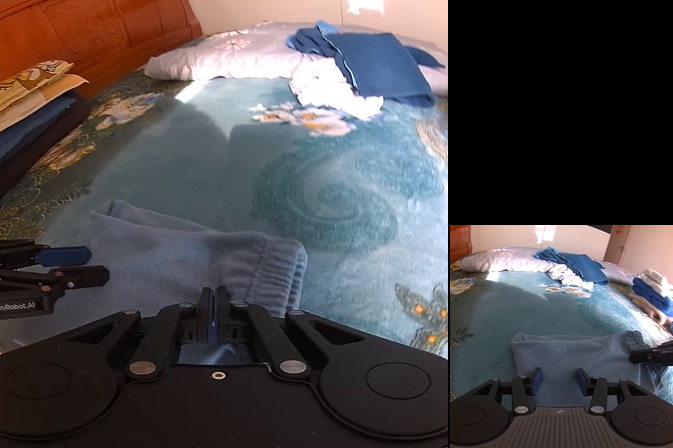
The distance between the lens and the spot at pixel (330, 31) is 20.0 inches.
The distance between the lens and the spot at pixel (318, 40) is 19.6 inches.
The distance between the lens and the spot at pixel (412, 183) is 9.2 inches.
